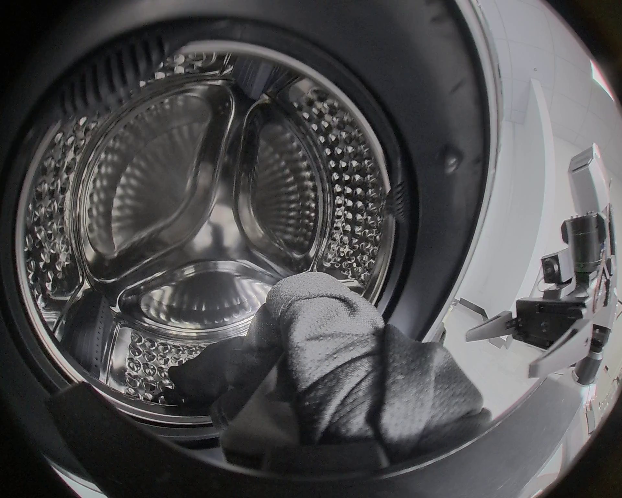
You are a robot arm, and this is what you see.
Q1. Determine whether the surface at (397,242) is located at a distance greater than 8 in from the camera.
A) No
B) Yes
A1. A)

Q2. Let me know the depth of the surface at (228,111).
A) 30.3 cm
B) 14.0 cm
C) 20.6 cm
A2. C)

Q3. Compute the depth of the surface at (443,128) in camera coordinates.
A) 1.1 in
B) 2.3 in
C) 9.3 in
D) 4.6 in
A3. B)

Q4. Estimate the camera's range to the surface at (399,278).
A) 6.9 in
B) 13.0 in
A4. A)

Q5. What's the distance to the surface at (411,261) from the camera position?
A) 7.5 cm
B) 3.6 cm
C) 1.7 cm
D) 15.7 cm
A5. D)

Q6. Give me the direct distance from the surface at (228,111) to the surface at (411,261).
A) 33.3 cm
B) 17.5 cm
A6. A)

